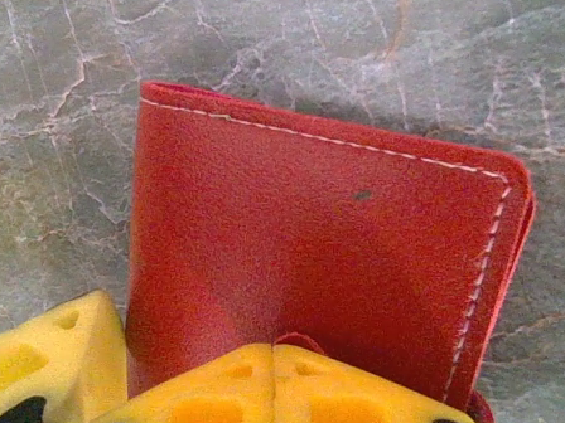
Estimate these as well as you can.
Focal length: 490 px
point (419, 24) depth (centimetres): 8.4
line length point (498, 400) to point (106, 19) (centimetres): 11.7
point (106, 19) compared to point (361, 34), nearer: point (361, 34)
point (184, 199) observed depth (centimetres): 9.5
